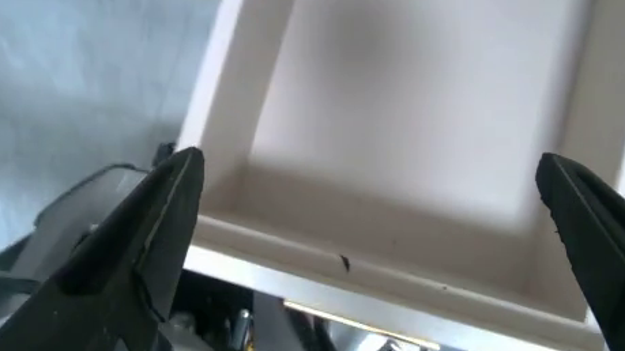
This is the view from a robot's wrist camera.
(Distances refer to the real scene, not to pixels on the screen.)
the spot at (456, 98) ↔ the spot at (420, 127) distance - 4.9 centimeters
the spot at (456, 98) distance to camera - 46.4 centimeters
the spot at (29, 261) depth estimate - 64.8 centimeters
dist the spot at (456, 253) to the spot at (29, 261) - 58.2 centimeters
